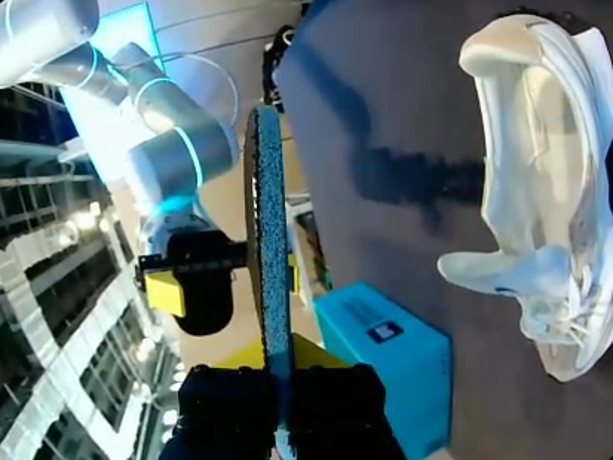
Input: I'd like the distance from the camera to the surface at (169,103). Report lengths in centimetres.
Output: ~45.8 centimetres
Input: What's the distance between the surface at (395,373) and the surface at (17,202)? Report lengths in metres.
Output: ~5.907 metres
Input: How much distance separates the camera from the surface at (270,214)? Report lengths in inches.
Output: ~3.1 inches
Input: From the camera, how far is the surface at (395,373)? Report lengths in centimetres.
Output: ~43.0 centimetres
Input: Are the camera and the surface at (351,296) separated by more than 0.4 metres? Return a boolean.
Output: True
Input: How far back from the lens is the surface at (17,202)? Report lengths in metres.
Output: ~3.576 metres
